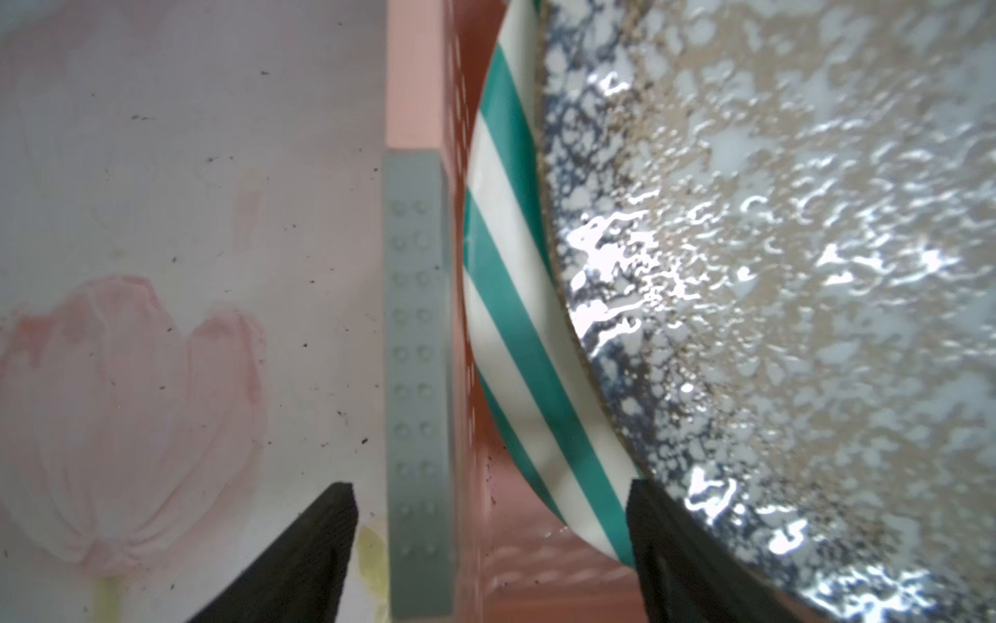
On the wrist camera, does the arm need to shift up or down to be pointed dead at the speckled plate seen at column 769, row 141? up
With 5 centimetres more along my pointing direction, would I still be short of the speckled plate seen at column 769, row 141? True or false? false
What distance along the pointing axis separates the jaws from the green-and-white striped plate seen at column 572, row 459? 1.9 centimetres
How much left-right adjustment before the fingers are lined up with the speckled plate seen at column 769, row 141? right: 7.2 centimetres
How far is the green-and-white striped plate seen at column 572, row 459 laterally from where the fingertips are? right: 2.7 centimetres
